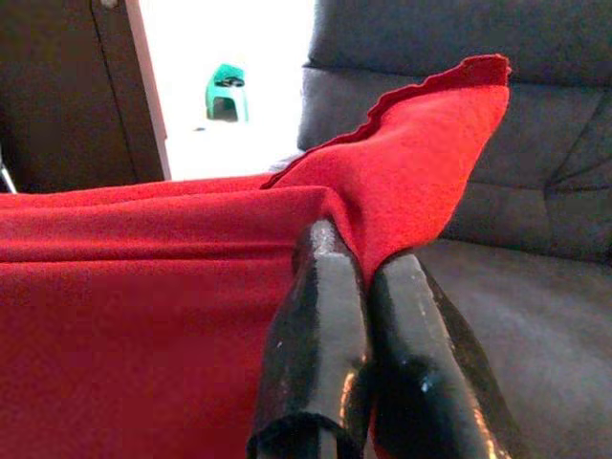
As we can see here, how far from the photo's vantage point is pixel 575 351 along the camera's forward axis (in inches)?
18.89

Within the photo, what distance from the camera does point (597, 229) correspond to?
0.661 m

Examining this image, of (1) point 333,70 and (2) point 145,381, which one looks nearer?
(2) point 145,381

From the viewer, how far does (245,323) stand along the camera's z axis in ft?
0.326

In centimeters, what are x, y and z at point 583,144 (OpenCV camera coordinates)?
(47.3, -13.5, 64.6)

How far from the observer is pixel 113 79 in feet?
3.316

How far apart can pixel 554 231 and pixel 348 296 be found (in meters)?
0.752

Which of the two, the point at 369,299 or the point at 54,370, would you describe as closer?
the point at 369,299

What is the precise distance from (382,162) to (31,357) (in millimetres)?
111

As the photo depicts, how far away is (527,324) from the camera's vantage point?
51.8 cm

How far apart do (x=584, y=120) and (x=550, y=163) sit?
0.274 ft

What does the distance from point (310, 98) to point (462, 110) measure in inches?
28.86

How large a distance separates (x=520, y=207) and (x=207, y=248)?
28.02 inches

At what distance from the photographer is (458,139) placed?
10.5cm

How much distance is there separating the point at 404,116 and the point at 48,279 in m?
0.115

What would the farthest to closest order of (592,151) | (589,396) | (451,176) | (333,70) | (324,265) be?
(333,70)
(592,151)
(589,396)
(451,176)
(324,265)

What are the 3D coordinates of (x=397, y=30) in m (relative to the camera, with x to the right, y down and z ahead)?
(0.172, -0.361, 0.710)

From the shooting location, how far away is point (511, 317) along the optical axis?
1.733 feet

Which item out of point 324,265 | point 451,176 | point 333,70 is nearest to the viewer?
point 324,265

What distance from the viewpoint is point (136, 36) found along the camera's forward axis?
94.3 centimetres

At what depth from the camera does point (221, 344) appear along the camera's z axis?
101 millimetres

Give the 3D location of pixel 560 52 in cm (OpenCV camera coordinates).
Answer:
(42.1, -28.3, 62.6)

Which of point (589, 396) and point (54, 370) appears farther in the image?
point (589, 396)
